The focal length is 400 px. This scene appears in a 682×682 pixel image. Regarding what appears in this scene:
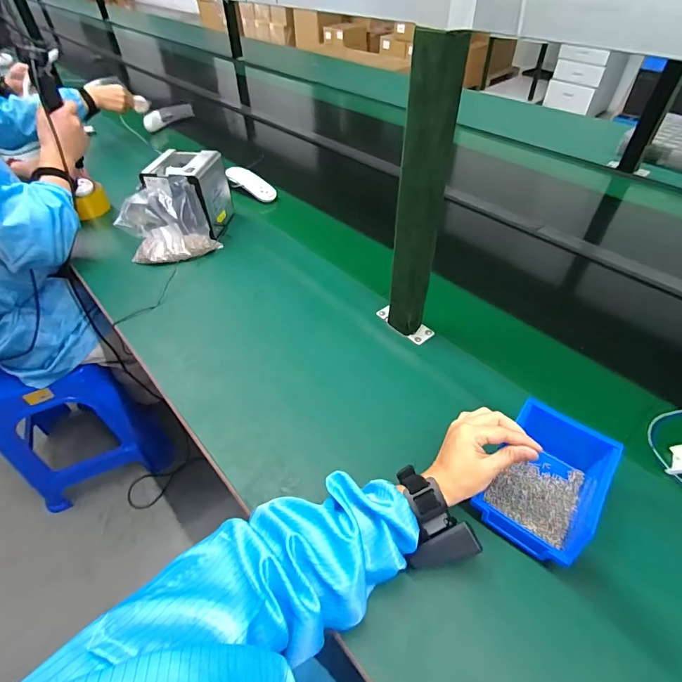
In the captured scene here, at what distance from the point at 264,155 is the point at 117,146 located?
838mm

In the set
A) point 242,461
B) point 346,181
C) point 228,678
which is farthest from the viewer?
point 346,181

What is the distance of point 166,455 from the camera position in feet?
4.011

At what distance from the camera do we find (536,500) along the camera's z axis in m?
0.451

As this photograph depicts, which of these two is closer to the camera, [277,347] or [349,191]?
[277,347]

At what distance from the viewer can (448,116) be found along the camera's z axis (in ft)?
1.426

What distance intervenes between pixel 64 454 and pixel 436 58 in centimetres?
143.5

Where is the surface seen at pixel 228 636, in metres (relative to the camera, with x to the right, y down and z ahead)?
(-0.078, 0.205, 0.277)

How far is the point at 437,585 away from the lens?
0.414m

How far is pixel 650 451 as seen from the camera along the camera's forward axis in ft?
1.682

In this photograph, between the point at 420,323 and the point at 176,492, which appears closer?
the point at 420,323

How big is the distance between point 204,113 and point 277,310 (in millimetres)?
1519

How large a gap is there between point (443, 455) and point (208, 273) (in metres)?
0.578

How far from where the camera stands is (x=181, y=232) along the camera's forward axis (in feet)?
2.623

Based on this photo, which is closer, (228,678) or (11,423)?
(228,678)

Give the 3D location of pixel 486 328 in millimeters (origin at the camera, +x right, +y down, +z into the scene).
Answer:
(238, -20, 656)

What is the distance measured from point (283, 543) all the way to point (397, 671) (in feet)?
0.519

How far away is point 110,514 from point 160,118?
1235mm

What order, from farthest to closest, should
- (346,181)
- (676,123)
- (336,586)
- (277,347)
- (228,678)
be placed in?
(346,181), (676,123), (277,347), (336,586), (228,678)

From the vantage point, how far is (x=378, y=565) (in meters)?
0.374

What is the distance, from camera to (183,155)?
2.816 ft

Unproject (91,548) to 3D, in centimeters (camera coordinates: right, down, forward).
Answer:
(-67.5, 55.9, 108.0)

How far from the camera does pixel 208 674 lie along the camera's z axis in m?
0.221
